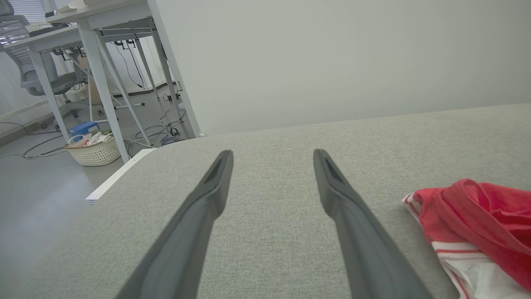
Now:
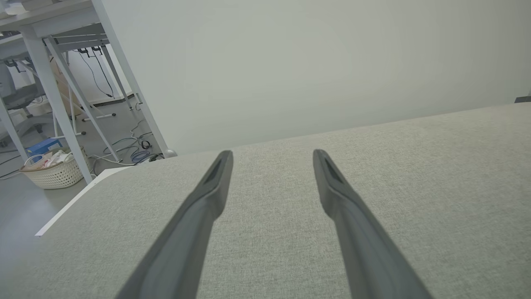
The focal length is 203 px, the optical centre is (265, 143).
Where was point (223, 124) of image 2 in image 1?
[251, 112]
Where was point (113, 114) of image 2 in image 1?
[142, 104]
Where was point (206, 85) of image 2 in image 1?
[239, 76]
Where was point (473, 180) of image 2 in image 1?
[470, 157]
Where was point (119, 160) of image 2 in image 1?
[150, 144]
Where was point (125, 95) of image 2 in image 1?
[154, 86]
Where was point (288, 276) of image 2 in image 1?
[313, 212]
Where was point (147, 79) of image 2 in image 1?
[188, 69]
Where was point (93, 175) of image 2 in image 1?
[128, 156]
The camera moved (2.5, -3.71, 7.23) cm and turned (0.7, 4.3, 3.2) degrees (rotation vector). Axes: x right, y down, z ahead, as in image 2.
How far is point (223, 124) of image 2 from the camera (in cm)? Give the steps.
Match in image 1: (251, 112)
Lens distortion: small
Corrected for the turn = (251, 112) rotated by (-0.7, -4.3, -3.2) degrees = (234, 116)
Disparity in x = 234 − 223 = 11 px
Pixels from centre = 234 − 265 = -31 px
Depth = (focal length × move right − pixels from centre × move ahead) ÷ disparity = (203 × 2.5 − (-31) × 7.23) ÷ 11 = (507.5 − (-224.13)) ÷ 11 = 731.63 ÷ 11 = 66.5 cm
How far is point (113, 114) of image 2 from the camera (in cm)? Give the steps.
Match in image 1: (142, 104)
Lens distortion: small
Corrected for the turn = (142, 104) rotated by (-0.7, -4.3, -3.2) degrees = (118, 112)
Disparity in x = 118 − 113 = 5 px, too small to triangulate
Depth ≈ 226.5 cm
